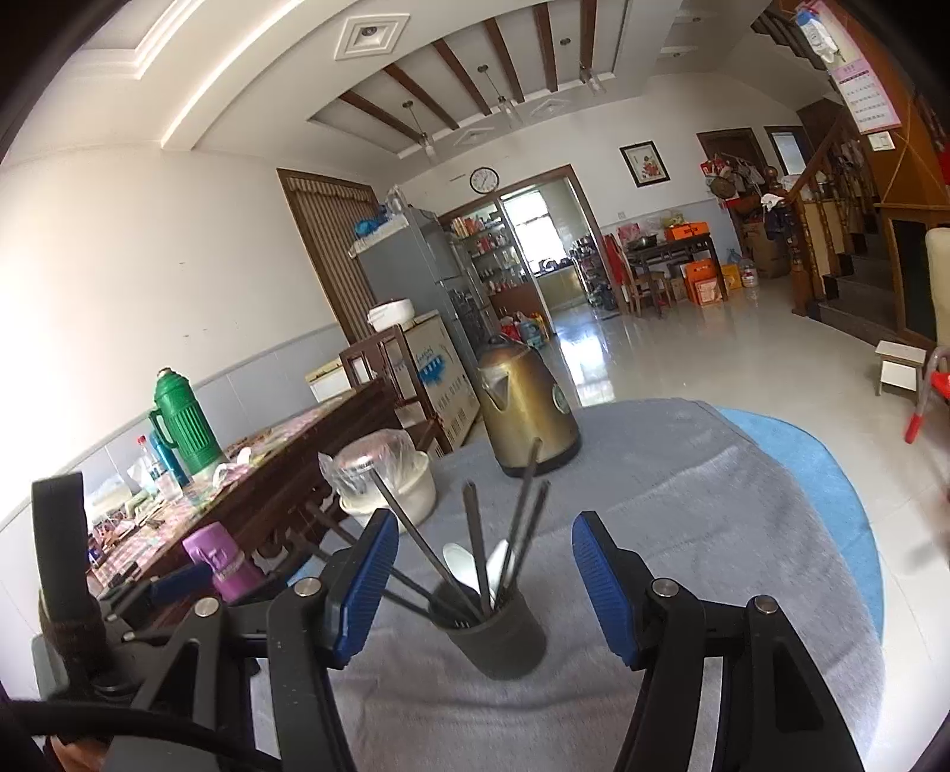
Q: From the camera's spot, on which side of the purple bottle at (x=209, y=545) should I tell someone to look for the brass kettle, right or left?
A: Right.
Q: If this photo were printed on clear film and viewed from the front, would the brass kettle be on the left or right of the purple bottle at (x=209, y=545)?
A: Right.
Q: If the gripper ignored the item closer to the image's top edge, which of the purple bottle at (x=209, y=545) or the brass kettle would it pick?
A: The purple bottle.
